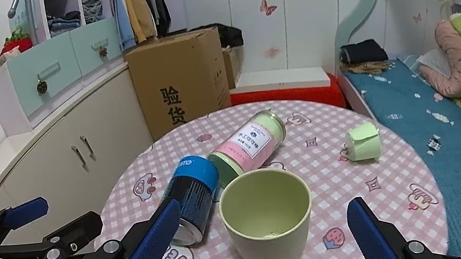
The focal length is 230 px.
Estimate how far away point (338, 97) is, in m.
1.461
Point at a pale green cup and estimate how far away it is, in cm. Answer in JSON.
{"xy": [266, 205], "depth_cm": 23.6}
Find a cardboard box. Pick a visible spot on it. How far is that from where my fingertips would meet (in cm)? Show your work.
Where the fingertips would meet: pixel (265, 199), depth ~ 12.9 cm
Cardboard box: pixel (233, 55), depth ~ 147.3 cm
Ahead = object depth - fingertip depth = 147.3 - 12.9 = 134.4 cm
Right of the fingertips ~ -20.9 cm
Down from the fingertips ~ -58.4 cm
Total distance = sqrt(ahead**2 + right**2 + down**2) = sqrt(134.4**2 + (-20.9)**2 + (-58.4)**2) = 148.0 cm
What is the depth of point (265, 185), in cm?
22.4
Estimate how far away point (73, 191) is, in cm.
64.5
